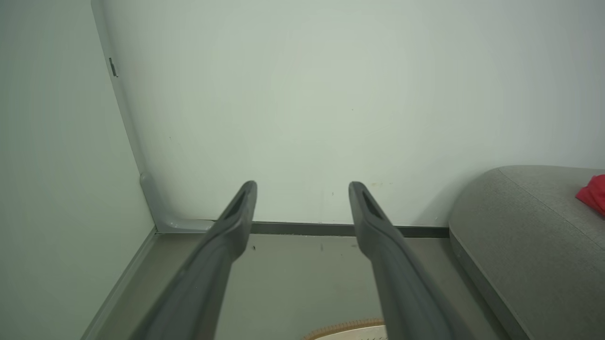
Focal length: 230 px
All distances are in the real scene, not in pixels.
measured distance the spot at pixel (220, 55) to the spot at pixel (346, 124):
33 cm
farther from lens, the spot at pixel (292, 177) or the spot at pixel (220, 55):
the spot at pixel (292, 177)
Euclidean distance the spot at pixel (517, 96) to the spot at pixel (95, 17):
96 cm
the spot at pixel (95, 17) depth value:
41 cm
dist the spot at pixel (292, 177) to the spot at pixel (159, 250):
46 cm
the spot at pixel (544, 47) range from camera:
49 cm
